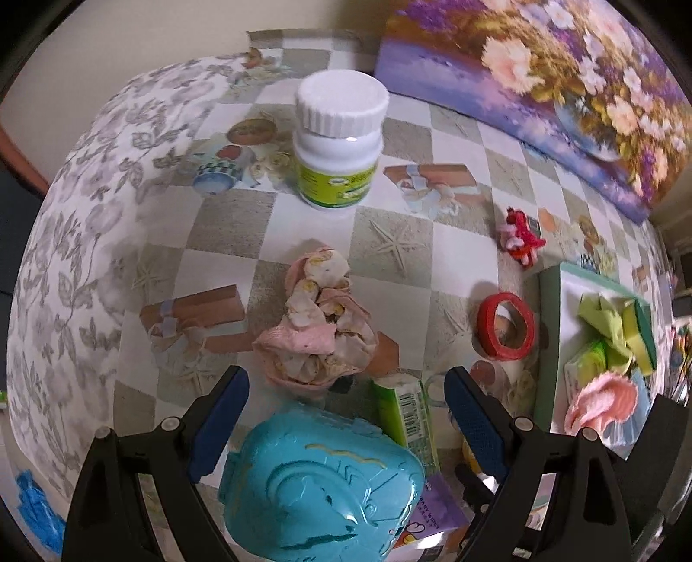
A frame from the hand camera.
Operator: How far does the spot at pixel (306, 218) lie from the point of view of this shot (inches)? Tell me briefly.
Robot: Depth: 7.9 in.
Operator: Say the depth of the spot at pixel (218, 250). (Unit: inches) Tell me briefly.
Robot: Maybe 7.5 in.
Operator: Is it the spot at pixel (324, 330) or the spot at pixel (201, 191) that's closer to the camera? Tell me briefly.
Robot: Going with the spot at pixel (324, 330).
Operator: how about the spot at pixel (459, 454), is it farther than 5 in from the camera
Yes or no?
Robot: Yes.
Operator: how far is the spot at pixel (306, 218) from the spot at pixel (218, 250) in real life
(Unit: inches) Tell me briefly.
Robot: roughly 2.9 in
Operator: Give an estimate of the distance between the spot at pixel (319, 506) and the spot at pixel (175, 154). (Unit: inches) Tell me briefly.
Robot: Roughly 12.3 in in a straight line.
